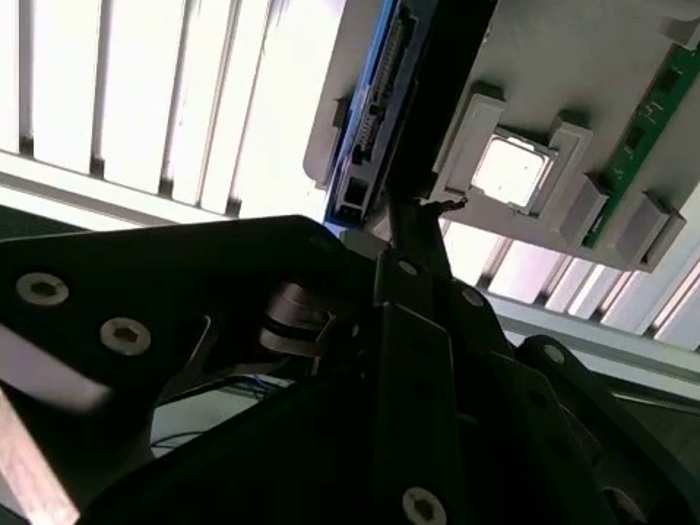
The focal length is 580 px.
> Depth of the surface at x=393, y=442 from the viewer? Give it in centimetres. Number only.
7.1
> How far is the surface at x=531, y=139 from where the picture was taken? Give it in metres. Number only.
0.299
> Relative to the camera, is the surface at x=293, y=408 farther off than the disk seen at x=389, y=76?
no
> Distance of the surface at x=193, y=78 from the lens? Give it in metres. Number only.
0.301
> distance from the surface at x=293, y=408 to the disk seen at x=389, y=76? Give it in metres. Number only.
0.094
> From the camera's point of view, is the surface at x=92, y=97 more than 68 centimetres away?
no
